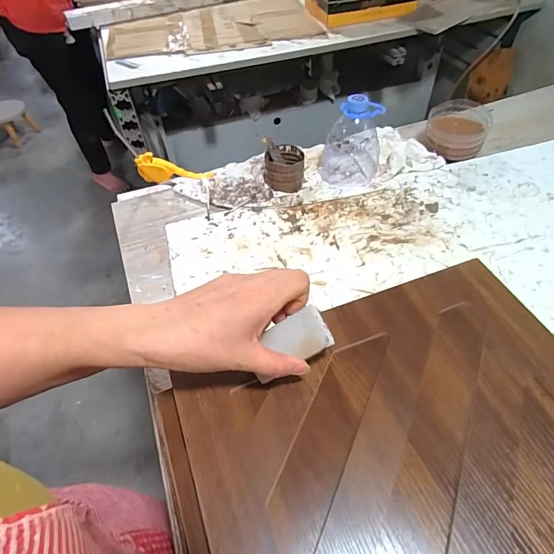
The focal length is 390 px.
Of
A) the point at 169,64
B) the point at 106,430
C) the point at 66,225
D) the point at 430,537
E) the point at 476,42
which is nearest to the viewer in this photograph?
the point at 430,537

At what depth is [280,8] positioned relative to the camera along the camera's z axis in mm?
1386

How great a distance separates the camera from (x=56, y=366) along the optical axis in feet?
0.884

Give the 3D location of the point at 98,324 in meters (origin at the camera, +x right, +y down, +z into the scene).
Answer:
(-0.124, 0.033, 0.273)

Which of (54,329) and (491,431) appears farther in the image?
(491,431)

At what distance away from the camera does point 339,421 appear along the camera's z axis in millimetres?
317

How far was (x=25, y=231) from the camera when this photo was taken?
7.034ft

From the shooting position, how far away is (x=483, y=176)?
0.666 m

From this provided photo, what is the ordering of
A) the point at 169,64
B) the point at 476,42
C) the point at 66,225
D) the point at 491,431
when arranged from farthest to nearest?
the point at 66,225, the point at 476,42, the point at 169,64, the point at 491,431

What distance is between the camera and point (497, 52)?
140.2 cm

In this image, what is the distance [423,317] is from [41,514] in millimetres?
320

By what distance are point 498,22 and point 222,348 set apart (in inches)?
65.29

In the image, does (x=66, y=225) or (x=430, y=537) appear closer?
(x=430, y=537)

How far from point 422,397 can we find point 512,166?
0.539m

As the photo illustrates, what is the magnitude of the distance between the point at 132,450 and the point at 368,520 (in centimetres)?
122.8

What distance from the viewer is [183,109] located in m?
1.619

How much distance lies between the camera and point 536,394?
0.326 m

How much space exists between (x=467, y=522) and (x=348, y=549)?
0.276ft

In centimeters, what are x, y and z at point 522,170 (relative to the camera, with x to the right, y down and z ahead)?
(41.6, -18.0, 67.0)

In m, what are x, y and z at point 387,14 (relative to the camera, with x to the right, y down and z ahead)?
(0.350, -0.831, 1.251)

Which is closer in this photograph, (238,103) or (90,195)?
(238,103)

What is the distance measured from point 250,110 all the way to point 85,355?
5.056ft

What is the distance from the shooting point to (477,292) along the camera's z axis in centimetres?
38.7
